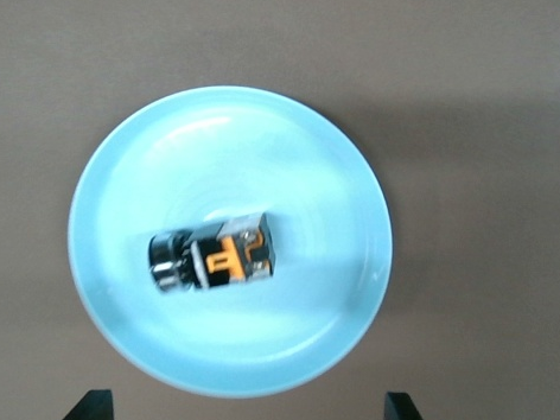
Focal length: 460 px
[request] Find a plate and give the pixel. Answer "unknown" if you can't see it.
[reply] column 286, row 142
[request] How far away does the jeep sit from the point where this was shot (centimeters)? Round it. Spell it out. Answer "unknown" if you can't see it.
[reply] unknown
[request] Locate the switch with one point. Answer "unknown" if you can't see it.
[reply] column 215, row 258
